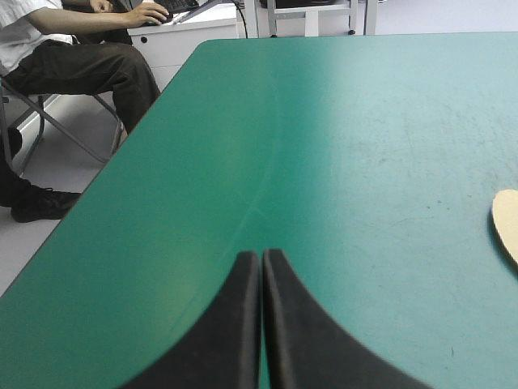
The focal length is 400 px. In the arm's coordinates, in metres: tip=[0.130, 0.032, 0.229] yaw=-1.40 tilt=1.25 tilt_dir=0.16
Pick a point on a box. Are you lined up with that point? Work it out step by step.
Box: at (506, 223)
Spot straight below the gripper: below the image
Offset right in the image ≈ 0.216 m
Offset up in the image ≈ 0.165 m
Image right, in the arm's axes = (cos(yaw), sin(yaw)) = (cos(-1.40), sin(-1.40)) = (0.170, -0.985)
Image up, in the arm's axes = (-sin(yaw), cos(yaw)) = (0.985, 0.170)
Move = offset right * image right + offset up * image up = 0.216 * (0.170, -0.985) + 0.165 * (0.985, 0.170) = (0.199, -0.185) m
New position = tip + move = (0.130, 0.032) + (0.199, -0.185) = (0.329, -0.153) m
Distance to move = sqrt(0.199^2 + (-0.185)^2) = 0.272 m
Lined up (within 0.02 m)? 0.272 >= 0.02, so no
